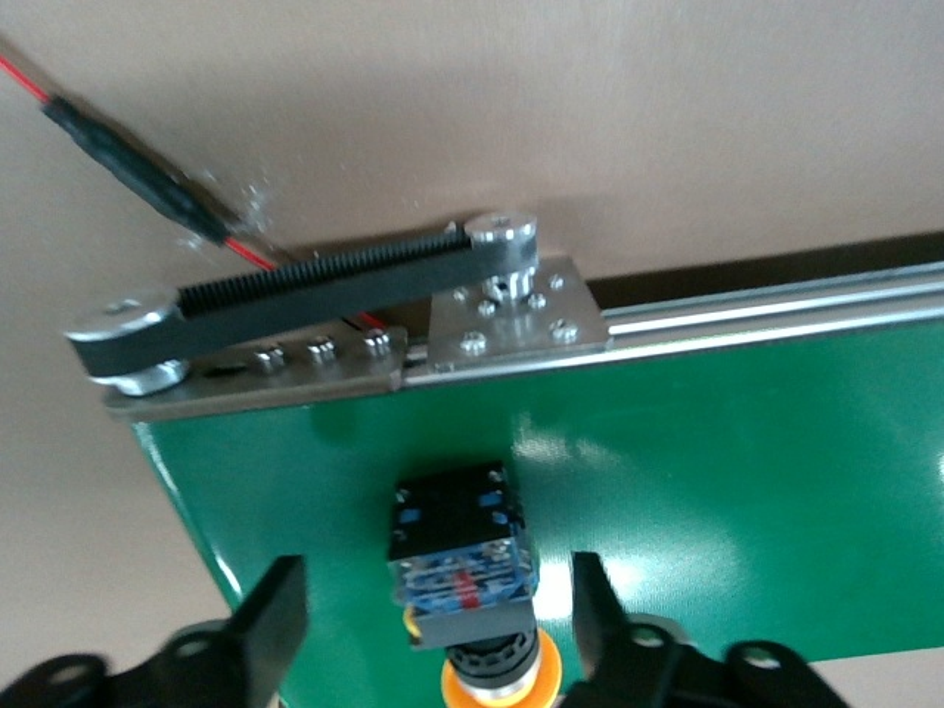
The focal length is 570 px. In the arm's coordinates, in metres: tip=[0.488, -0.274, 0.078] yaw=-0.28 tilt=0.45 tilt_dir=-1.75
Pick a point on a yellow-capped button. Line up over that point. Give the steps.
Yellow-capped button: at (462, 567)
Where the gripper would land: (440, 576)
Offset right in the picture: about 0.007 m
Offset up in the picture: about 0.020 m
Picture right, in the arm's axes = (cos(yaw), sin(yaw)) = (cos(-0.28), sin(-0.28)) = (0.961, -0.276)
Picture up, in the arm's axes = (-sin(yaw), cos(yaw)) = (0.276, 0.961)
Move = offset right * picture right + offset up * picture up = 0.007 * (0.961, -0.276) + 0.020 * (0.276, 0.961) = (0.012, 0.017) m
New position = tip + move = (0.488, -0.274) + (0.012, 0.017) = (0.500, -0.257) m
Length of the move = sqrt(0.012^2 + 0.017^2) = 0.021 m
Already lined up (within 0.02 m)? 0.021 >= 0.02, so no
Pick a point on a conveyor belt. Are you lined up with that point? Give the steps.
Conveyor belt: at (708, 443)
Where the gripper would land: (440, 576)
Offset right in the picture: about 0.078 m
Offset up in the picture: about 0.033 m
Picture right, in the arm's axes = (cos(yaw), sin(yaw)) = (cos(-0.28), sin(-0.28)) = (0.961, -0.276)
Picture up, in the arm's axes = (-sin(yaw), cos(yaw)) = (0.276, 0.961)
Move = offset right * picture right + offset up * picture up = 0.078 * (0.961, -0.276) + 0.033 * (0.276, 0.961) = (0.084, 0.010) m
New position = tip + move = (0.488, -0.274) + (0.084, 0.010) = (0.572, -0.264) m
Length of the move = sqrt(0.084^2 + 0.010^2) = 0.085 m
Lined up (within 0.02 m)? 0.085 >= 0.02, so no
